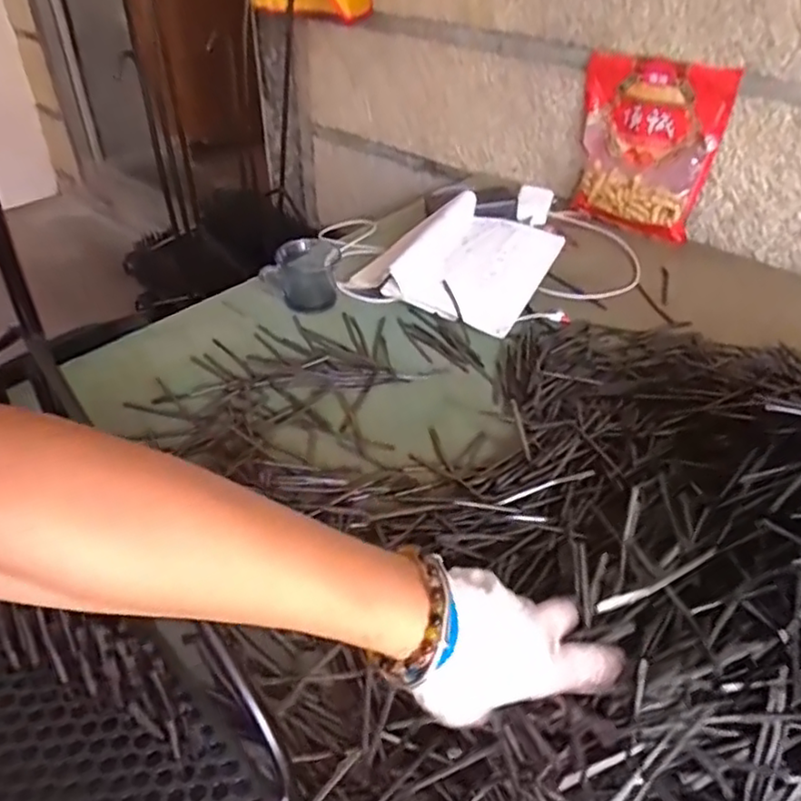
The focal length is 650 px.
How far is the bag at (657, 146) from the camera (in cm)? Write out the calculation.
Opposite edges: (669, 59), (646, 233)
Actual span: about 25.3 cm
Span in the image = sqrt((669 - 646)^2 + (233 - 59)^2) = 176 px
Depth = focal length * actual span / span in the image = 650 * 25.3 / 176 = 93.4 cm
